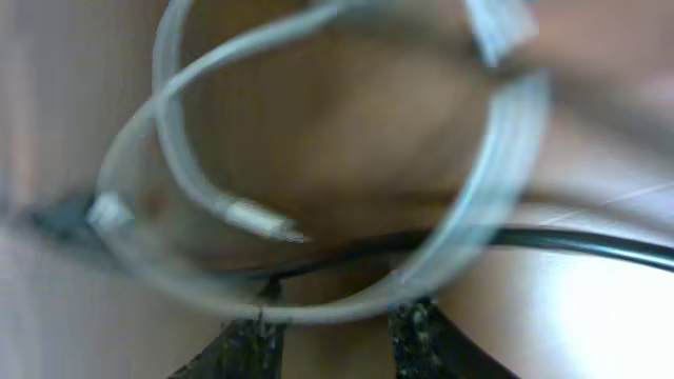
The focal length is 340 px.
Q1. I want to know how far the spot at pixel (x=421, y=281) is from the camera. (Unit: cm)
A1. 9.1

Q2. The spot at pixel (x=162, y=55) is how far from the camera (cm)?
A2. 11.0

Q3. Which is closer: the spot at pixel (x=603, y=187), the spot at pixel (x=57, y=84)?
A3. spot at pixel (x=603, y=187)

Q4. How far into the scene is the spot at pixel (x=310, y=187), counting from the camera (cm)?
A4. 9.8

